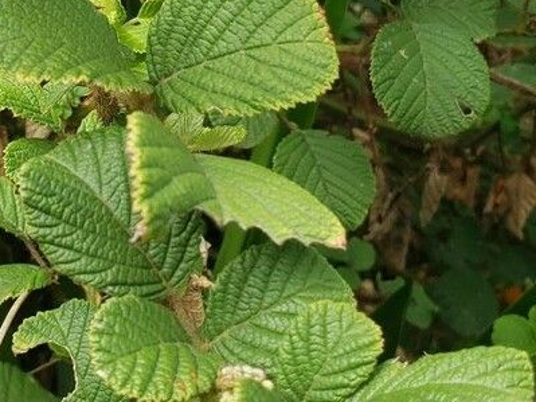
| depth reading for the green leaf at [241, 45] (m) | 0.22 |
